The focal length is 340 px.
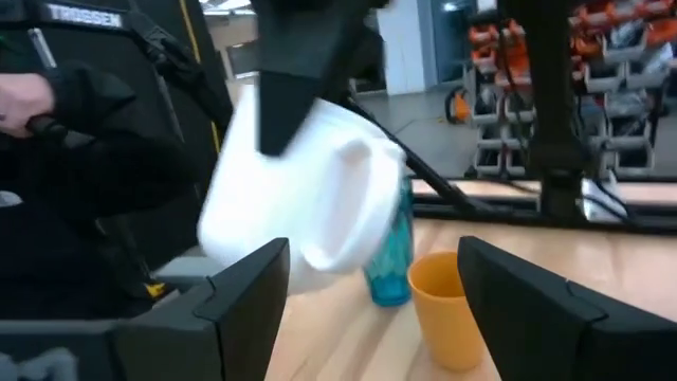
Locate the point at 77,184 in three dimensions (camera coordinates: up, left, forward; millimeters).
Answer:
(12, 430, 554)

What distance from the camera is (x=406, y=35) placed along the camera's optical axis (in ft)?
16.09

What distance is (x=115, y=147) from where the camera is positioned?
538 mm

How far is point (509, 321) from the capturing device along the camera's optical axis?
0.08 metres

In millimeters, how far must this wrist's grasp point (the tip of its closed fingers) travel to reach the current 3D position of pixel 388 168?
38

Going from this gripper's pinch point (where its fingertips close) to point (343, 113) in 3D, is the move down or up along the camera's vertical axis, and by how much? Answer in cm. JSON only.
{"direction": "up", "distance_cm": 5.3}

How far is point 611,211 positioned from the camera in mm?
494

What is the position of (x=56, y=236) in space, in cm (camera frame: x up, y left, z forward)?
(-7.5, 47.6, 56.8)

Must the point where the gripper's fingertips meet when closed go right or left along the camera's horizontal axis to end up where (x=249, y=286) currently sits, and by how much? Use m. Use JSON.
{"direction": "left", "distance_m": 0.030}

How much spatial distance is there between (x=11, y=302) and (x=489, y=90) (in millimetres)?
2200

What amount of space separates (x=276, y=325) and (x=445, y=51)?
5.42 meters

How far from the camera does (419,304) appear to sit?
32.1 centimetres

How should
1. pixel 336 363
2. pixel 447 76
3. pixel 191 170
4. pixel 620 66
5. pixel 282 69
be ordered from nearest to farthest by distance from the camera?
1. pixel 282 69
2. pixel 336 363
3. pixel 191 170
4. pixel 620 66
5. pixel 447 76

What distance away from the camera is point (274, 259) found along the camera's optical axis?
8.7cm

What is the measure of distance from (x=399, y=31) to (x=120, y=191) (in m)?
5.08

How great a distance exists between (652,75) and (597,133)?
0.33m

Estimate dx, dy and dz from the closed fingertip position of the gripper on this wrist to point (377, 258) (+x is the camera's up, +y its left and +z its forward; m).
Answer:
(-0.064, -0.036, 0.315)

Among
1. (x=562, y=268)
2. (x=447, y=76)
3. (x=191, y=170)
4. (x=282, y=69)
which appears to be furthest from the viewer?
(x=447, y=76)

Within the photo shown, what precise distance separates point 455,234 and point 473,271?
1.653ft

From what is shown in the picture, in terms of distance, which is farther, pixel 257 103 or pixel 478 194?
pixel 478 194

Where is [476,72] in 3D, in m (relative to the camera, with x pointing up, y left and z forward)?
(0.734, -0.841, 2.092)

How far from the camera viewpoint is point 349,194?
0.14 m

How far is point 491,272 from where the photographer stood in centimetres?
8.5

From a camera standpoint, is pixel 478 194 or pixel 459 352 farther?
pixel 478 194

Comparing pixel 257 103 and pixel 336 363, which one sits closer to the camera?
pixel 257 103

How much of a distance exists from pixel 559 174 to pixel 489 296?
0.52 m

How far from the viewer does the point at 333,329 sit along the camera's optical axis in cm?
42.7
